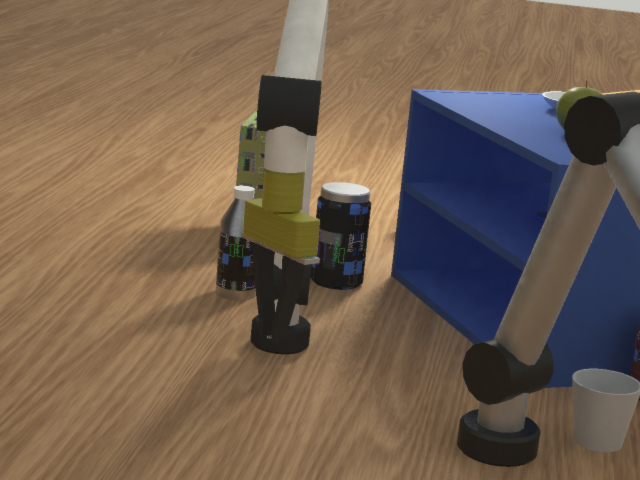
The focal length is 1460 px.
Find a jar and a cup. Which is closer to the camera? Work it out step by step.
Jar: pixel (342, 235), depth ≈ 218.9 cm
Cup: pixel (603, 408), depth ≈ 169.4 cm
Depths: 169.4 < 218.9
Closer to the camera: cup
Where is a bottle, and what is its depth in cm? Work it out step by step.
Position in the image: (235, 252)
Edges: (235, 186), (235, 299)
Size in pixels = 299 - 186 = 113 px
Actual size ≈ 16.5 cm
Depth = focal length * actual size / size in pixels = 1460 * 16.5 / 113 = 213.2 cm
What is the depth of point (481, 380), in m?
1.645
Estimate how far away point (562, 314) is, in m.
1.877
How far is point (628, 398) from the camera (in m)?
1.692
